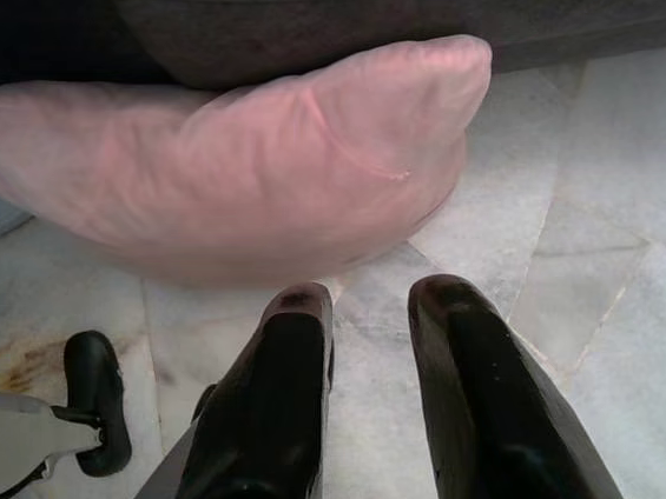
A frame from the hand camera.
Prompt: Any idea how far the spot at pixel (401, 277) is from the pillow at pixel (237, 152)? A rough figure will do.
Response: 347 millimeters

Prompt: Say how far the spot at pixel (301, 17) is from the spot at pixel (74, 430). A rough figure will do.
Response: 491 millimeters

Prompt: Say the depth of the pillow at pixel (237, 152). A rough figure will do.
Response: 353 millimeters

